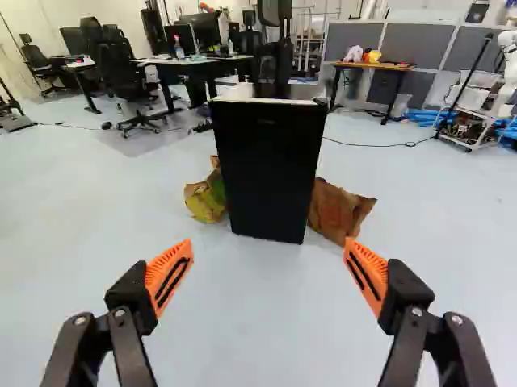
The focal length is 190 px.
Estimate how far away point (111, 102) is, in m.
3.892
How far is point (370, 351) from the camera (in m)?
0.769
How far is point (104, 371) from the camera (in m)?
0.711
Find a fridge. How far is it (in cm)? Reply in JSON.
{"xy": [269, 169], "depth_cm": 87.4}
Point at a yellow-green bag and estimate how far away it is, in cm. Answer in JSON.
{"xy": [205, 197], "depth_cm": 124.2}
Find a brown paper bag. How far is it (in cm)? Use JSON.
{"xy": [339, 211], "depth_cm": 113.3}
